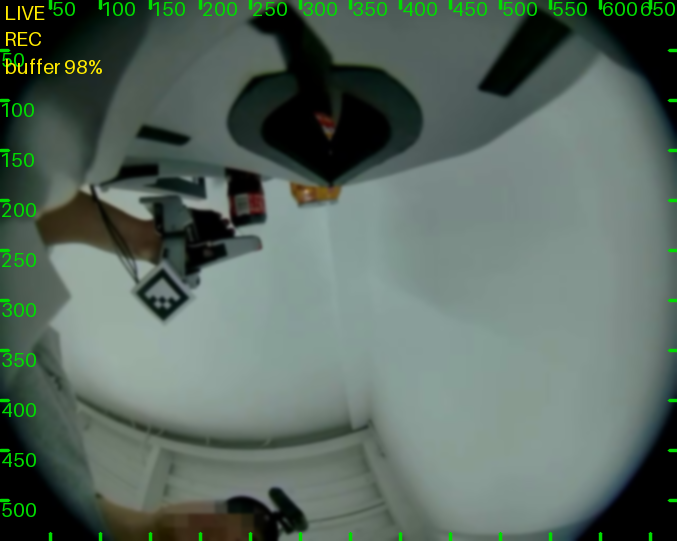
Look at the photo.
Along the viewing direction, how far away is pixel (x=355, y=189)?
21.1 in
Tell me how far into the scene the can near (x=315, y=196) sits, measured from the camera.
6.8 in
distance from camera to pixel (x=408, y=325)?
16.9 in
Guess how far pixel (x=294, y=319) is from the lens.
26.5 in
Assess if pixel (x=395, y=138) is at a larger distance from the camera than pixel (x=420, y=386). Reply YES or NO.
NO
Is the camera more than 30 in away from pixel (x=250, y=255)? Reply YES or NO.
NO
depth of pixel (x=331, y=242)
22.8 in
